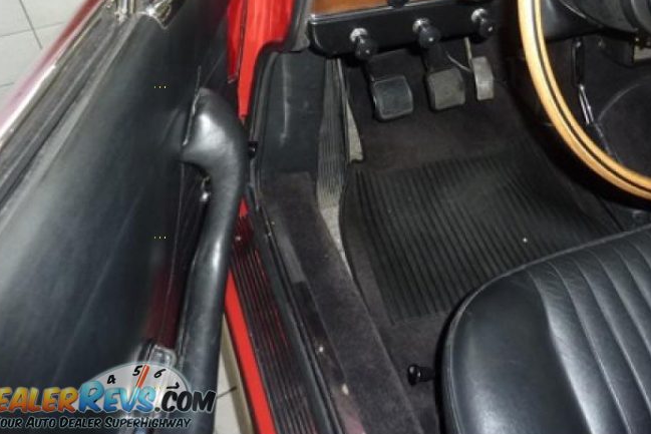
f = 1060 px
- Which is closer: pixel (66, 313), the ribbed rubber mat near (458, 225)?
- Pixel (66, 313).
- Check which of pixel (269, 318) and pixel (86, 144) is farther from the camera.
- Pixel (269, 318).
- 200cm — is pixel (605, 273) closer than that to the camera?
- Yep.
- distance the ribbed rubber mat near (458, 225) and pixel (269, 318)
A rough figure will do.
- 40cm.
